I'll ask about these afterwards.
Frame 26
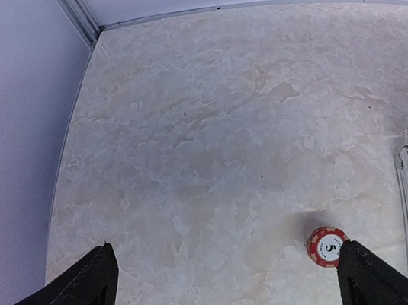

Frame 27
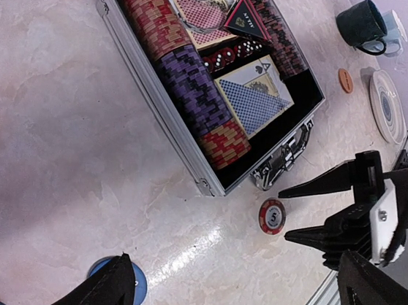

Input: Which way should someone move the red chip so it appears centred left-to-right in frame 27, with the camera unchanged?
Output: Left
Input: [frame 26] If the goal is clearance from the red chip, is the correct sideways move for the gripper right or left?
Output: Left
